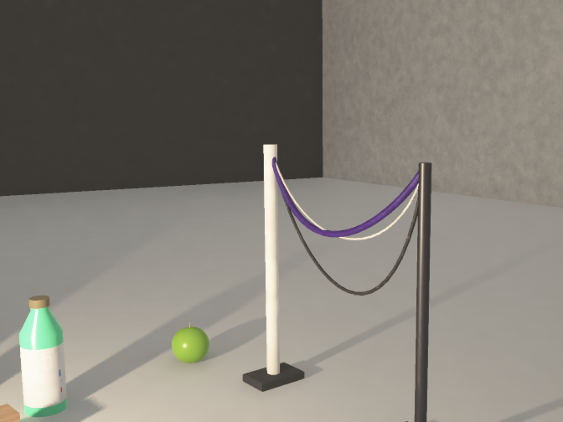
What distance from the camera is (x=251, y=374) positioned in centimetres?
110.2

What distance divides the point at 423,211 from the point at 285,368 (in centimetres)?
45.2

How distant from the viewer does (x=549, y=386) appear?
1.082 m

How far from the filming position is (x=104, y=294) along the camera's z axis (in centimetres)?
169.4

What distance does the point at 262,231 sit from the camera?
8.719 feet

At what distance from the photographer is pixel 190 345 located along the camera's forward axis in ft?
3.834

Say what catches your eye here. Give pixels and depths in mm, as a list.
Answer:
- bottle [43, 361]: 970 mm

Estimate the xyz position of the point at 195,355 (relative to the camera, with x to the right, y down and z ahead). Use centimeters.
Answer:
(-15.6, 26.2, 117.3)

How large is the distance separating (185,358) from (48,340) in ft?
0.920

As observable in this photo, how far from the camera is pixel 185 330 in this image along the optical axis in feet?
3.903

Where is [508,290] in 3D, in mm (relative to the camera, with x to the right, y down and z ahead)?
(592, 206, 1697)

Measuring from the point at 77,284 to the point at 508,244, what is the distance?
1.482m

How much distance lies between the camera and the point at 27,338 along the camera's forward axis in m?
0.965

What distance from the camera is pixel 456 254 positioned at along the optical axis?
2.149 meters

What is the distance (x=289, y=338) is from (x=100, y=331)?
41.0 centimetres

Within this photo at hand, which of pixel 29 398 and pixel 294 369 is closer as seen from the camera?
pixel 29 398
